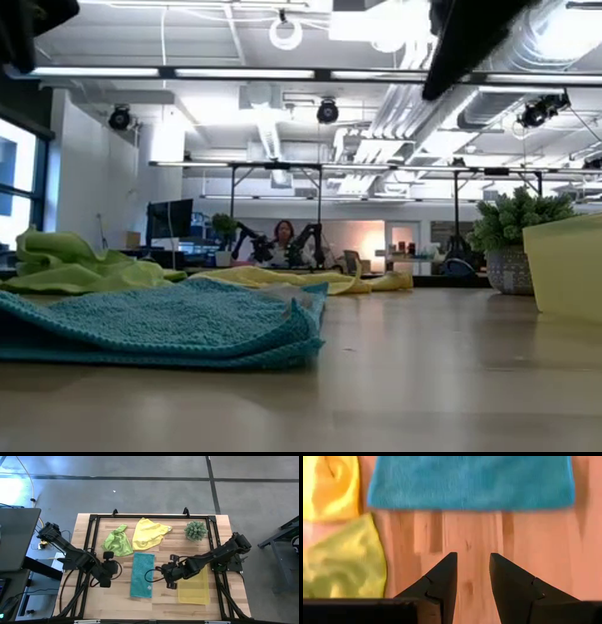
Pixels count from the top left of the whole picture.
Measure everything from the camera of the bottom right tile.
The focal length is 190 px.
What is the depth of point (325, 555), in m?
0.285
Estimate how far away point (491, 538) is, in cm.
27.9
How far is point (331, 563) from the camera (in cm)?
27.9
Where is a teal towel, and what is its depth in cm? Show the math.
Location: (470, 466)
Edge pixels: (375, 466), (571, 466)
Size in pixels = 571 − 375 = 196 px
Actual size ≈ 31.0 cm
Depth = focal length × actual size ÷ size in pixels = 190 × 31.0 ÷ 196 = 30.1 cm
